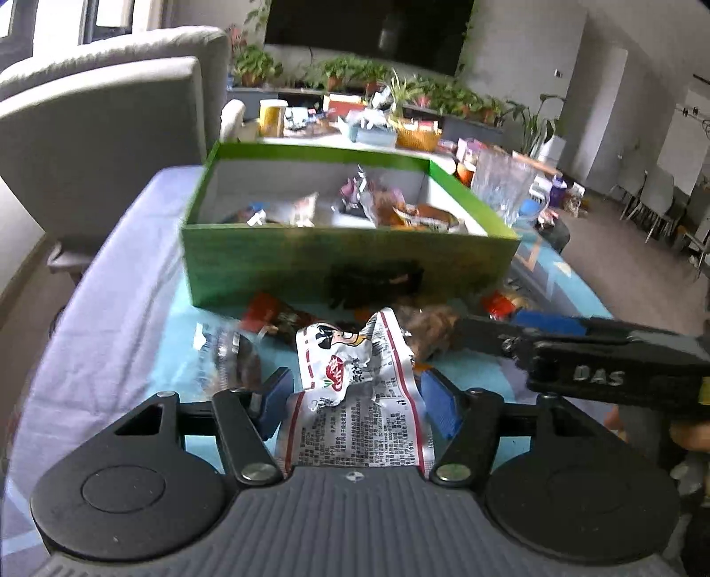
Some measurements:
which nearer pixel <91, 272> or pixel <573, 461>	pixel <573, 461>
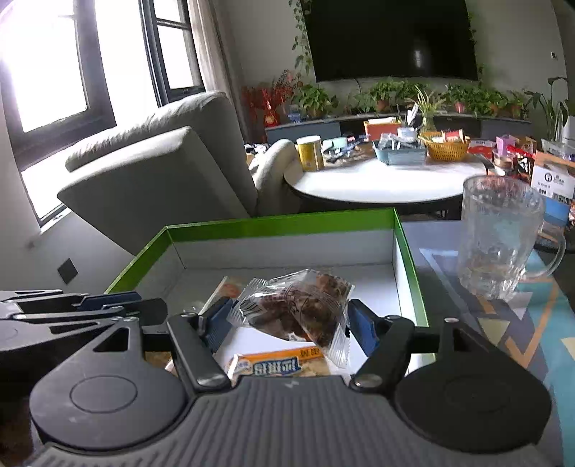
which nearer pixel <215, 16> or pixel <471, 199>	pixel <471, 199>
